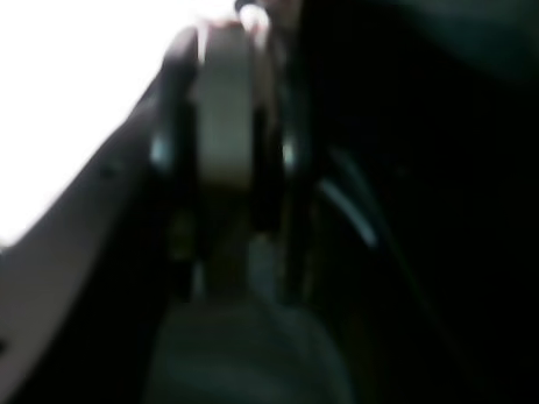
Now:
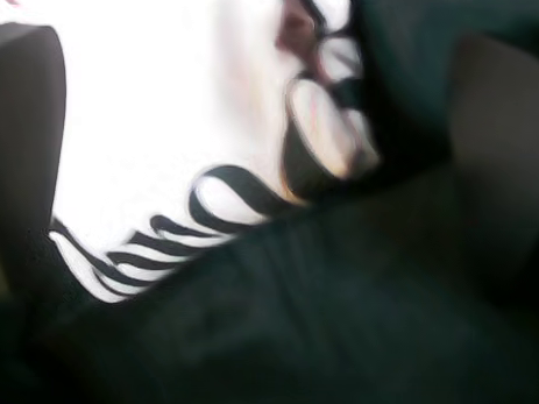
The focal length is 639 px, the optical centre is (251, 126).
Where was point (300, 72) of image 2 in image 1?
moved
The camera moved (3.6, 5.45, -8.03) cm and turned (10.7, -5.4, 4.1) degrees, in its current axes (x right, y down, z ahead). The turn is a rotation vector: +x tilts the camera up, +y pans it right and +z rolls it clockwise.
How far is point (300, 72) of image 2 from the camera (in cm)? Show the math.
Same point in image 1: it moved, so can't triangulate
Depth by eye ≈ 15.6 cm
